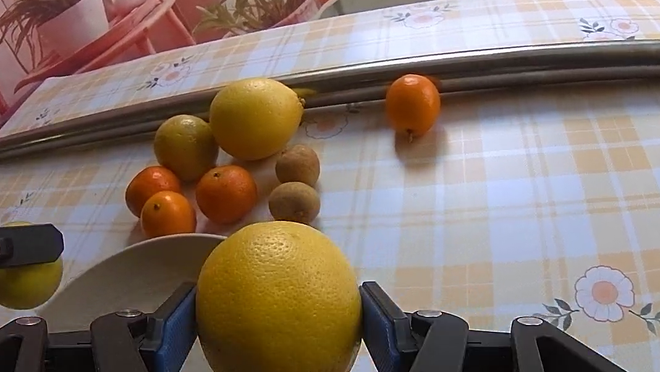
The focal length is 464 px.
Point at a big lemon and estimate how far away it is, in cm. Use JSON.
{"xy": [280, 312], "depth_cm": 10.8}
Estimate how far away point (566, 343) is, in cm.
7.4
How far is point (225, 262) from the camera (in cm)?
11.9
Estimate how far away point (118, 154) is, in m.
0.406
